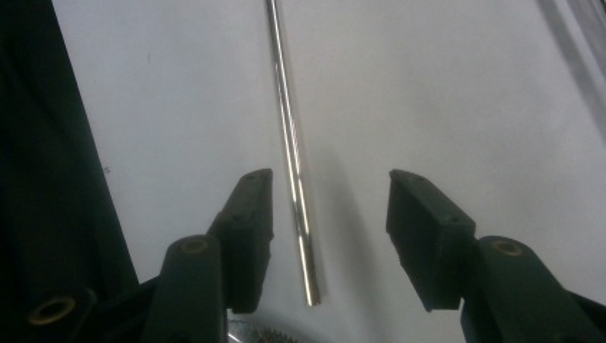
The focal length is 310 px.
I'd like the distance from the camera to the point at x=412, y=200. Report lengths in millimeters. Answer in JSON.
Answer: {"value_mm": 85}
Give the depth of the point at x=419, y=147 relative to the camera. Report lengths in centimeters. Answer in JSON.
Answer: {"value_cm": 14.3}
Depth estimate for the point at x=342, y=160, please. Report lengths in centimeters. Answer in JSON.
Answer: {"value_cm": 14.3}
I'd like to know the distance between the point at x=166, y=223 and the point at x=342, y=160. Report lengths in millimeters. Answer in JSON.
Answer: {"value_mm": 86}
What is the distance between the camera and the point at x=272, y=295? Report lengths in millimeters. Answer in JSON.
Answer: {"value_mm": 139}
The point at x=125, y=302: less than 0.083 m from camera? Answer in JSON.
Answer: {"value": true}
